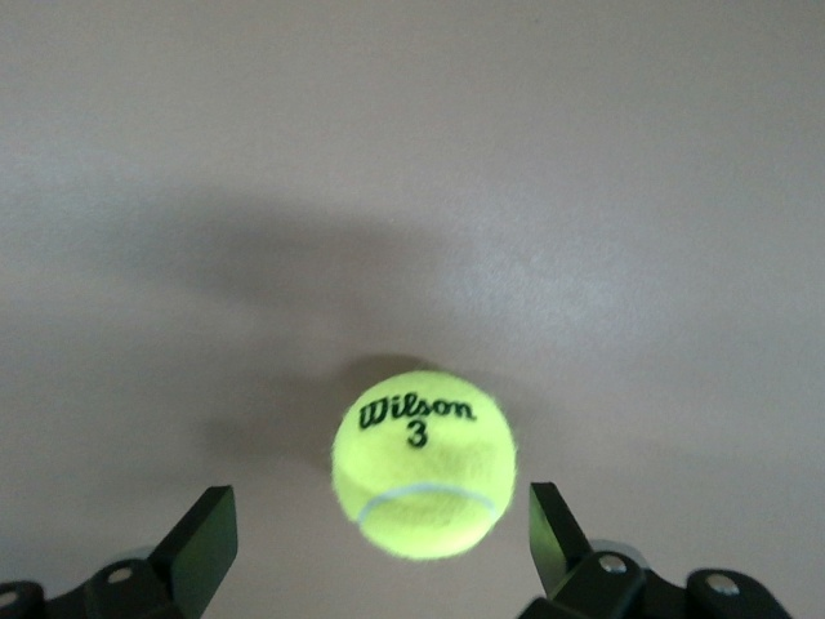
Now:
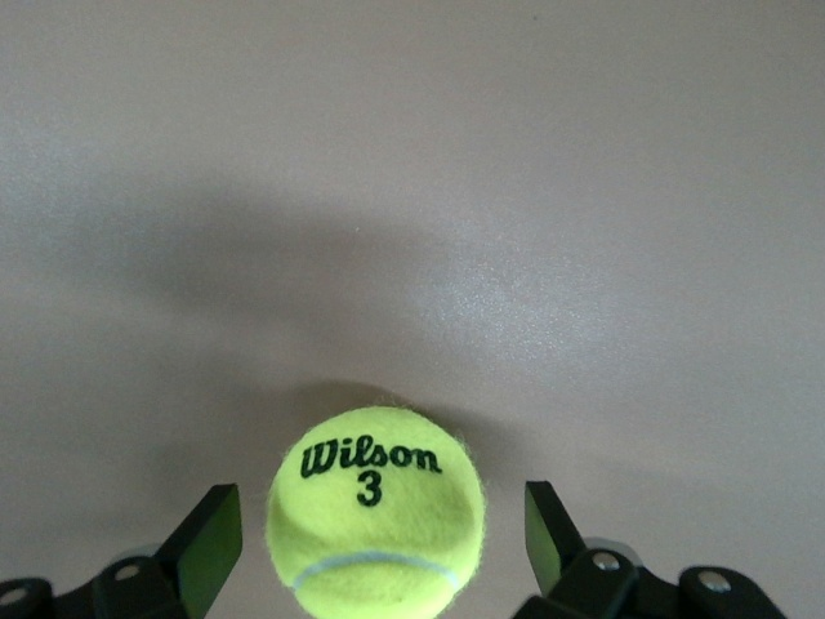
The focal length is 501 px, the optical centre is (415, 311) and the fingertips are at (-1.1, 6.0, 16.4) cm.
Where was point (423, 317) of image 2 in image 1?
[453, 294]
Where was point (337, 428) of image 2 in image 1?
[386, 389]
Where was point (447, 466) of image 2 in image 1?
[481, 414]
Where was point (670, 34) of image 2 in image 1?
[663, 23]
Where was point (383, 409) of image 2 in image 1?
[424, 372]
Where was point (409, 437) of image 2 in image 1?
[447, 392]
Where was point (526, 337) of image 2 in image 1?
[545, 306]
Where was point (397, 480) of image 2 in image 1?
[440, 426]
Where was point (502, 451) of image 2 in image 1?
[529, 407]
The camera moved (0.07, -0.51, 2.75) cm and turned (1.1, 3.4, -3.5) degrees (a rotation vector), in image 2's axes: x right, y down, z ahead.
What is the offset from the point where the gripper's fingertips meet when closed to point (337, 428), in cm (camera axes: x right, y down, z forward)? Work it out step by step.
In image 1: (386, 389)
Lens distortion: small
Without the rotation = (386, 389) rotated by (-1.1, -3.4, 3.5) degrees = (351, 396)
Shift in y = 396 − 428 = -32 px
Pixels from centre = 396 − 311 = 85 px
Depth = (focal length × move down − pixels from centre × move ahead) / shift = (501 × (-0.51) − 85 × 2.75) / (-32) = (-255.51 − 233.75) / (-32) = -489.26 / (-32) = 15.3 cm
Right of the camera = (x − centre x) × depth / focal length = (337 − 415) × 15.3 / 501 = -2.4 cm
Down from the camera = (y − centre y) × depth / focal length = (428 − 311) × 15.3 / 501 = 3.6 cm
Offset = (right, down, depth) − fingertips = (-2.4, 3.6, 15.3) − (-1.1, 6.0, 16.4) = (-1.3, -2.4, -1.1) cm
Between the fingers? no
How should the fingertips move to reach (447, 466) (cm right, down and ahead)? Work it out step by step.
In image 1: (481, 414)
Lens distortion: small
Without the rotation = (481, 414) rotated by (-1.1, -3.4, 3.5) degrees = (445, 426)
Shift in y = 426 − 466 = -40 px
Pixels from centre = 426 − 311 = 115 px
Depth = (focal length × move down − pixels from centre × move ahead) / shift = (501 × (-0.51) − 115 × 2.75) / (-40) = (-255.51 − 316.25) / (-40) = -571.76 / (-40) = 14.3 cm
Right of the camera = (x − centre x) × depth / focal length = (447 − 415) × 14.3 / 501 = 0.9 cm
Down from the camera = (y − centre y) × depth / focal length = (466 − 311) × 14.3 / 501 = 4.4 cm
Offset = (right, down, depth) − fingertips = (0.9, 4.4, 14.3) − (-1.1, 6.0, 16.4) = (2.0, -1.6, -2.1) cm
Between the fingers? maybe
